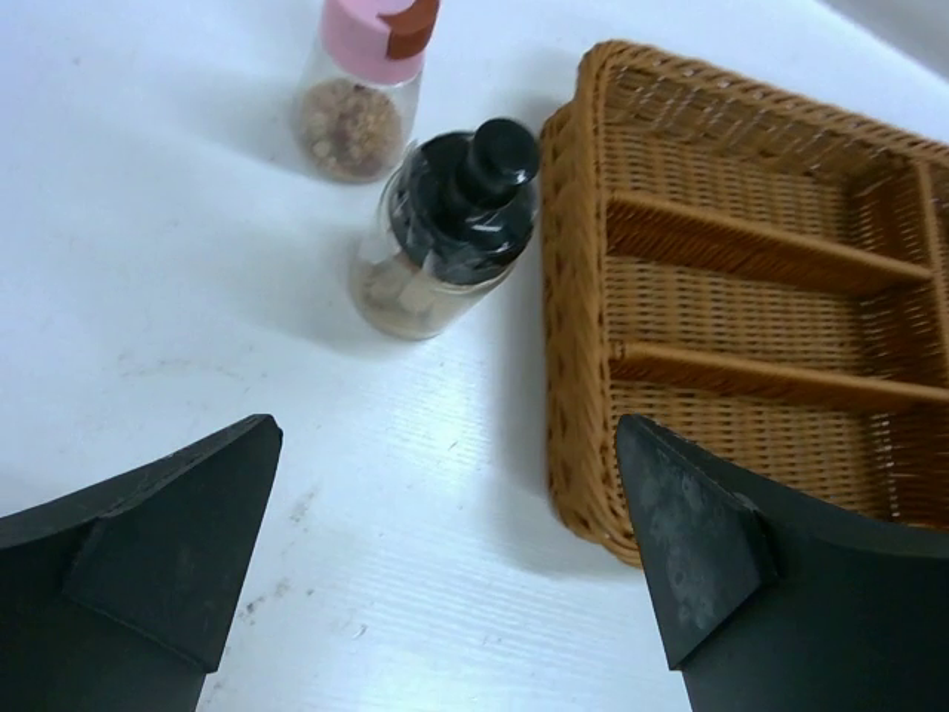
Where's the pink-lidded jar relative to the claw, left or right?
Left.

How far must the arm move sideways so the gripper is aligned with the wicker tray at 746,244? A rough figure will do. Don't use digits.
Eighteen centimetres to the right.

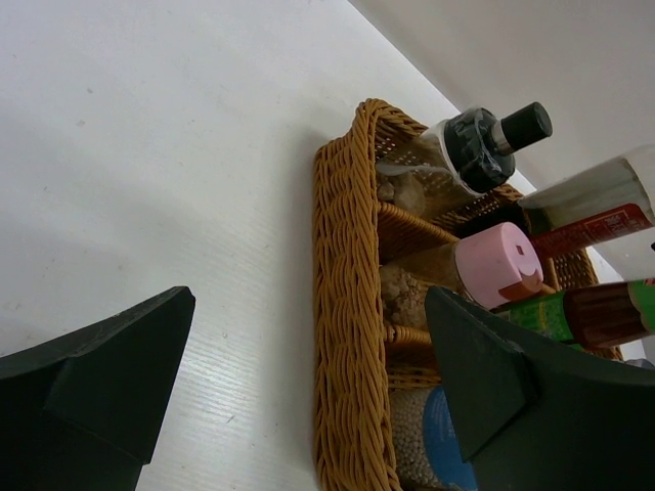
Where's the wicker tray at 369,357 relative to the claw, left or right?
Right.

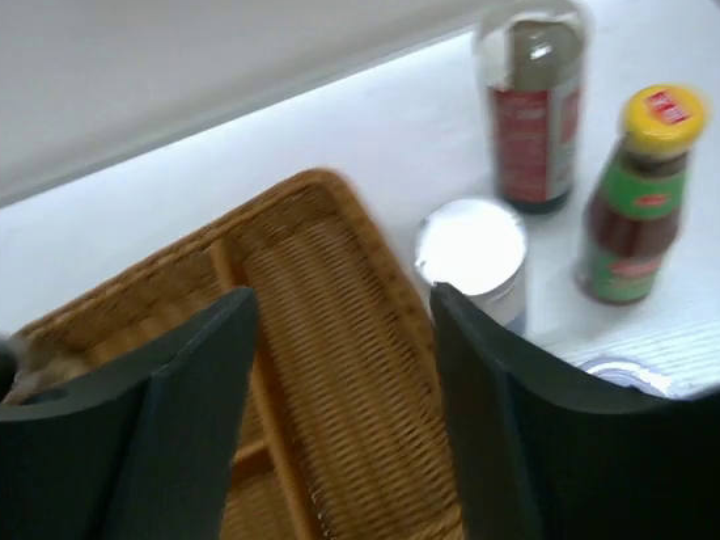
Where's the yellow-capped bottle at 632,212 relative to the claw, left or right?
Right.

